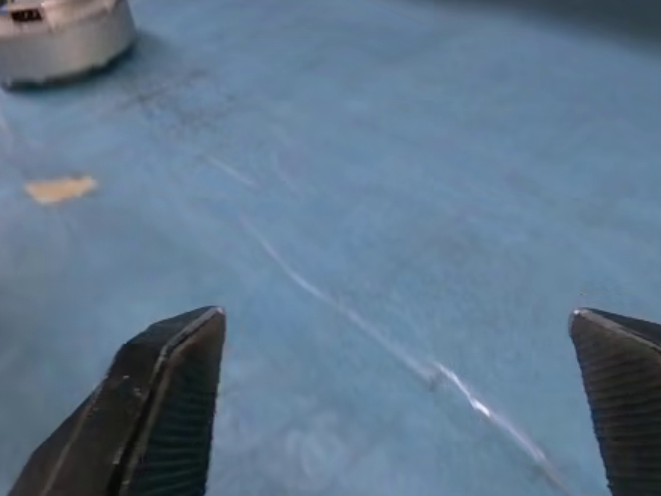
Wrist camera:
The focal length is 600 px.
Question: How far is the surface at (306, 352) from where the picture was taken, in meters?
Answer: 0.183

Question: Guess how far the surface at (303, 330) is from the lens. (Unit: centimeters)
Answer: 19.0

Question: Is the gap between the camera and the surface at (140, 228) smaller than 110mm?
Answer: no

